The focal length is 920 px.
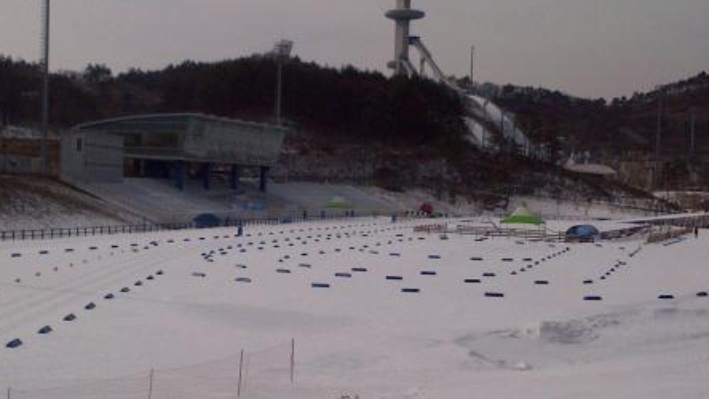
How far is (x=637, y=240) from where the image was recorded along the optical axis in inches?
2701

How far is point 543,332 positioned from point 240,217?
53737 millimetres

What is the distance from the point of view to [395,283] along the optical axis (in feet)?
127

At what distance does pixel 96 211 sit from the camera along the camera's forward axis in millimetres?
72757

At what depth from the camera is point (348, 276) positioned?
40.3m

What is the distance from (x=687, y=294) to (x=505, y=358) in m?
14.1

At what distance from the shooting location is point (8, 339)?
23.2 m

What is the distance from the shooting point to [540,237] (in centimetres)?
6720

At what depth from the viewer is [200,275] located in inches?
1518

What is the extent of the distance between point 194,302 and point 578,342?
12576mm

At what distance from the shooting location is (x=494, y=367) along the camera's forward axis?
76.5 ft

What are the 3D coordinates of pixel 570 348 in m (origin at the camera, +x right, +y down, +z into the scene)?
(6.00, 4.18, 26.21)

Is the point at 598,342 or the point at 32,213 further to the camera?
the point at 32,213

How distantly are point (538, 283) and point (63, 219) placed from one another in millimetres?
40880

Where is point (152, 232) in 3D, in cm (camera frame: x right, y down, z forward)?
(-1480, 239, 6605)

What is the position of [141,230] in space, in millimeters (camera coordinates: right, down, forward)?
(-16024, 2336, 67686)

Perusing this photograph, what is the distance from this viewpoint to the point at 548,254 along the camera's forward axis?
5447 cm

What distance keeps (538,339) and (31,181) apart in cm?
5747

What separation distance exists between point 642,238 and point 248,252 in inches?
1335
